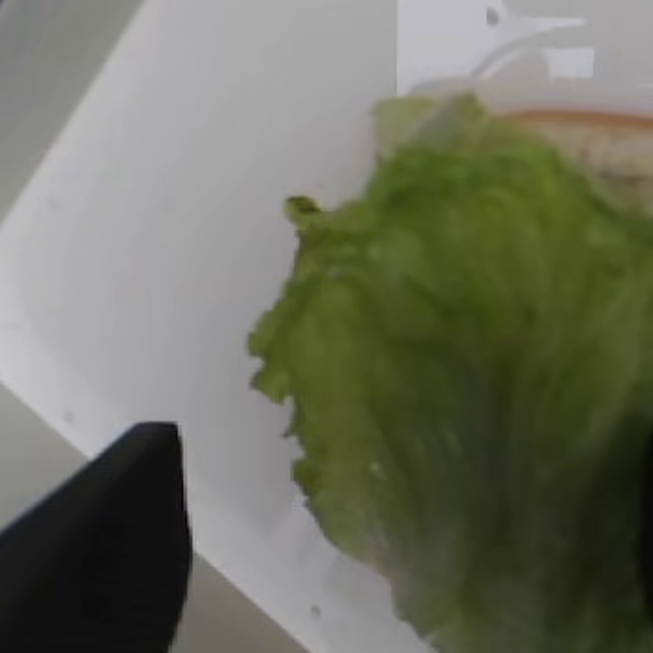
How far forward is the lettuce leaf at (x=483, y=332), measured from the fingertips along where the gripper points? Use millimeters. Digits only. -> 8
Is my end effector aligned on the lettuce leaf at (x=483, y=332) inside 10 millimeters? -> No
